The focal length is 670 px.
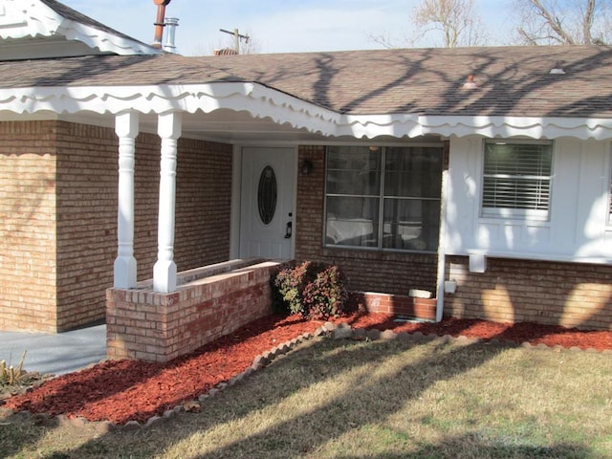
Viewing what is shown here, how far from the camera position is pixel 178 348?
6961 mm

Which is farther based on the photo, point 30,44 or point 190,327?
point 30,44

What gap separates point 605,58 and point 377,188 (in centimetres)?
461

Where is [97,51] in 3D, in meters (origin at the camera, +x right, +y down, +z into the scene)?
(-2.79, -2.38, 8.95)

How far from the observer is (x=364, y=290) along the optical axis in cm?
1161

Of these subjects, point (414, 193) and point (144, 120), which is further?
point (414, 193)

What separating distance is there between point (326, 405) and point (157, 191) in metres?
5.23

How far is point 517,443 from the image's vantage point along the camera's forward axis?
16.7ft

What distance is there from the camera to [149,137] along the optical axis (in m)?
9.73

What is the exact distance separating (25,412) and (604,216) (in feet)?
23.9

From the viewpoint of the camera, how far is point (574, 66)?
11.3 meters

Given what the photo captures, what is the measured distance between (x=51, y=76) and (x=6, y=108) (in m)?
0.65

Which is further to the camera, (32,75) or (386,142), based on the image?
(386,142)

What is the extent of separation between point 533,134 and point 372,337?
3.25m

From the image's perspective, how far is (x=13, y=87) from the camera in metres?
7.07

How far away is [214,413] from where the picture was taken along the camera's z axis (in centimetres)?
558

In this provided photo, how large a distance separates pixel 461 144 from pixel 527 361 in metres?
3.25

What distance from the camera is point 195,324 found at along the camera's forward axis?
24.0 feet

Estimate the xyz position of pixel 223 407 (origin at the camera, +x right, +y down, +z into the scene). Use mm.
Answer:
(-706, 1522, 5719)

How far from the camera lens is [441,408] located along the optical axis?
583 centimetres

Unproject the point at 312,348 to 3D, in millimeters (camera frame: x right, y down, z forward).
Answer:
(72, 1379, 7762)

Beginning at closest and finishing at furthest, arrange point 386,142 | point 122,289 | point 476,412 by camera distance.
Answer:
1. point 476,412
2. point 122,289
3. point 386,142

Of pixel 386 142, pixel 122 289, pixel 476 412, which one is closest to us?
pixel 476 412
